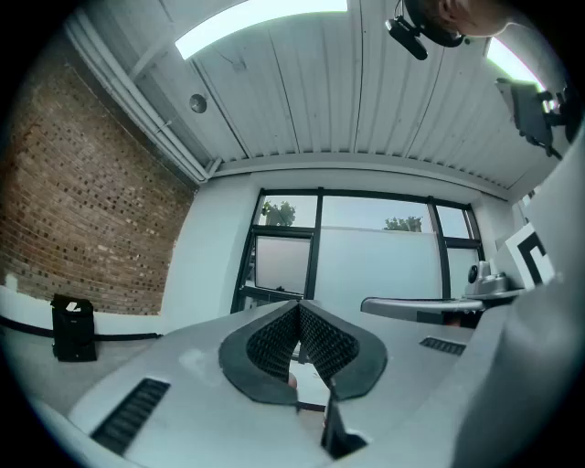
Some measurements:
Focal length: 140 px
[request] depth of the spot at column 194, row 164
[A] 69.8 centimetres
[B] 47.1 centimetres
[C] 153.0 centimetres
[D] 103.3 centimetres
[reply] [C]
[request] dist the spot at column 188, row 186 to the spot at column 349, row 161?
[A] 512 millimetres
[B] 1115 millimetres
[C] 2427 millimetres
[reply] [C]
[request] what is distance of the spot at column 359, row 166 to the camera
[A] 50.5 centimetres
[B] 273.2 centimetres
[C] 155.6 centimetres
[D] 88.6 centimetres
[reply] [C]
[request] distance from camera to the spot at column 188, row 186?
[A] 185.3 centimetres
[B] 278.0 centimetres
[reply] [A]
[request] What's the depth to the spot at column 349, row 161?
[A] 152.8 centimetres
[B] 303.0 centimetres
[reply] [A]
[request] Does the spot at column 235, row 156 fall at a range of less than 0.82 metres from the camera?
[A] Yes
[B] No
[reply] [B]
